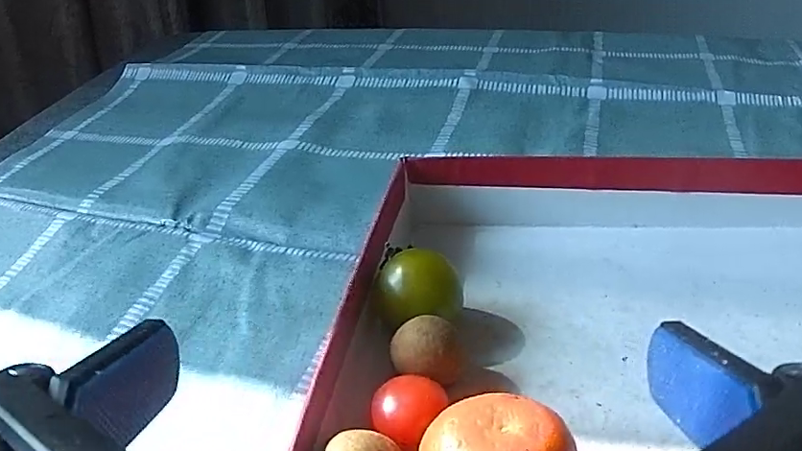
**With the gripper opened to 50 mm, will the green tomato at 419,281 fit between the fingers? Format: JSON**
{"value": true}

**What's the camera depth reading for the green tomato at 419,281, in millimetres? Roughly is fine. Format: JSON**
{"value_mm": 249}

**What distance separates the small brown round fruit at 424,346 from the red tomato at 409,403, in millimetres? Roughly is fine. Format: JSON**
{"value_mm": 27}

